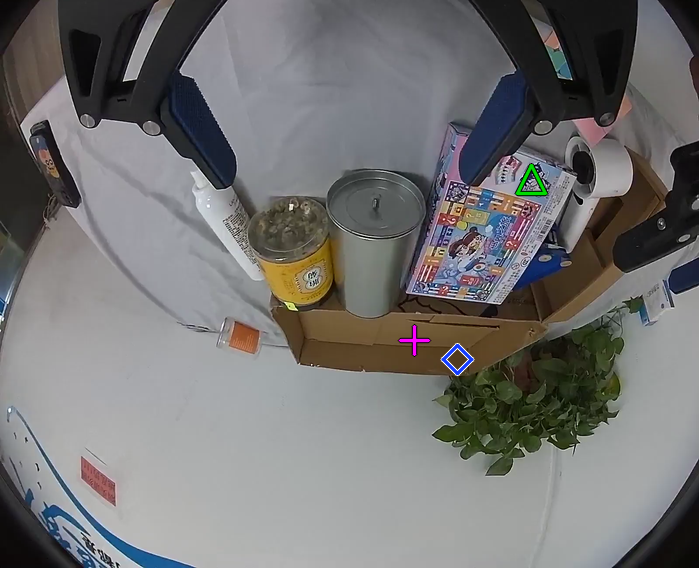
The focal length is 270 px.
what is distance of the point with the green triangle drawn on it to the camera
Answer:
approximately 17.9 cm
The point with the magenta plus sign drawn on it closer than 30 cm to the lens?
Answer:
no
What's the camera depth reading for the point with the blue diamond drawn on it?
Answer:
approximately 63.3 cm
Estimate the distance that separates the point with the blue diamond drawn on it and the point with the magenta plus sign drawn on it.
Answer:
approximately 14.5 cm
